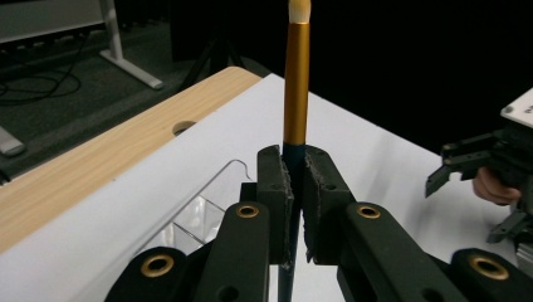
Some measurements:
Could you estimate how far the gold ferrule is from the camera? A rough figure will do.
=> Somewhere near 87 millimetres.
